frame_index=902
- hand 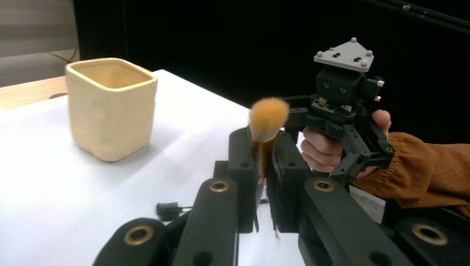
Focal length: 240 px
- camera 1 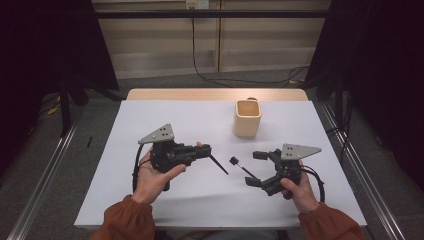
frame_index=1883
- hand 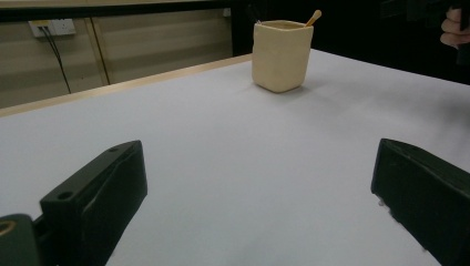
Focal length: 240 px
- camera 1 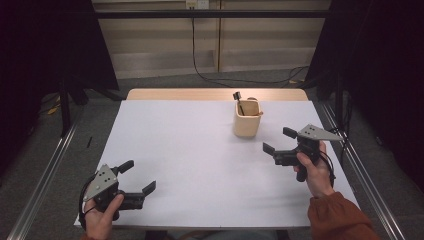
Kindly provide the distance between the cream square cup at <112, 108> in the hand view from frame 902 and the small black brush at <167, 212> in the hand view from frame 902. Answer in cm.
13.5 cm

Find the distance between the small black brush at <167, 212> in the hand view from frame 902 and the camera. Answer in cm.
28.0 cm

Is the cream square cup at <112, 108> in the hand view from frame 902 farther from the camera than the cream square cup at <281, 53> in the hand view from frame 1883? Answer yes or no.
no

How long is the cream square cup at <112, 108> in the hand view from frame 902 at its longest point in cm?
13.9 cm

